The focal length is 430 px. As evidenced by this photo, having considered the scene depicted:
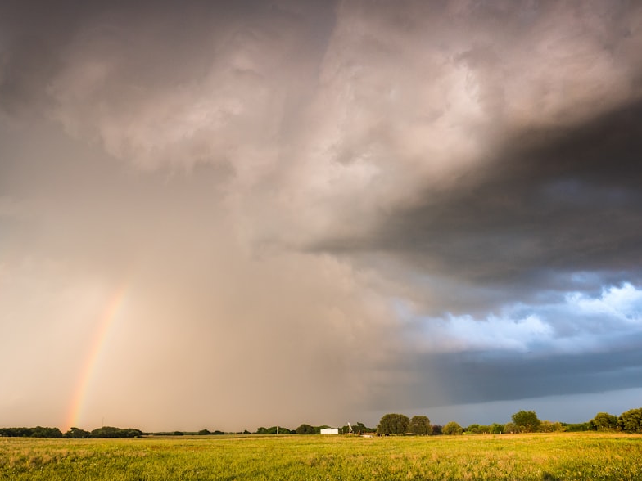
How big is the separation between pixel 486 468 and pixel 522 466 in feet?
6.80

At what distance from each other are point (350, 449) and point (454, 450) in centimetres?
1099

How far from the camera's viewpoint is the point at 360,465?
2609cm

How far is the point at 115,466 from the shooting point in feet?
85.1

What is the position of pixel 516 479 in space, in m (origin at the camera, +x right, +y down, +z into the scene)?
(8.70, 10.84, 18.82)

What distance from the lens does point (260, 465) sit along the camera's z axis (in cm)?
2623

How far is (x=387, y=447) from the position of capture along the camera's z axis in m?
49.5

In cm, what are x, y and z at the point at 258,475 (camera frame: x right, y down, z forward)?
(-318, 1221, 2178)

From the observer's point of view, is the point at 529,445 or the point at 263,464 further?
the point at 529,445

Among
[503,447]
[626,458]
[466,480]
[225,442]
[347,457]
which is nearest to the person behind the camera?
[466,480]

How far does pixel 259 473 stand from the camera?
897 inches

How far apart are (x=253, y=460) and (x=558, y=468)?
19.2 metres

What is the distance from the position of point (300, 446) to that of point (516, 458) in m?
32.2

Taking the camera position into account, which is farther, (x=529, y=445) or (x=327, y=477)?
(x=529, y=445)

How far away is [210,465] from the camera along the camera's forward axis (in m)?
26.7

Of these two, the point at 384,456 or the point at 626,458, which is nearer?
the point at 626,458

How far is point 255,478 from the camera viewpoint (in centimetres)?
2087

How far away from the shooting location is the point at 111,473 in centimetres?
2244

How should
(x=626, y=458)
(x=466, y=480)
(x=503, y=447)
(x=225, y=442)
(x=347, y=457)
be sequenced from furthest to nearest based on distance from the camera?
(x=225, y=442), (x=503, y=447), (x=347, y=457), (x=626, y=458), (x=466, y=480)

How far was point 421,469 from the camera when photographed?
23657mm

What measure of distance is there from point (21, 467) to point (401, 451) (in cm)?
3121

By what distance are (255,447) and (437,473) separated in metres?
34.2

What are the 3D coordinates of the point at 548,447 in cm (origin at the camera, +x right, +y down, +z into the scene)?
(2212, 2049, 4111)
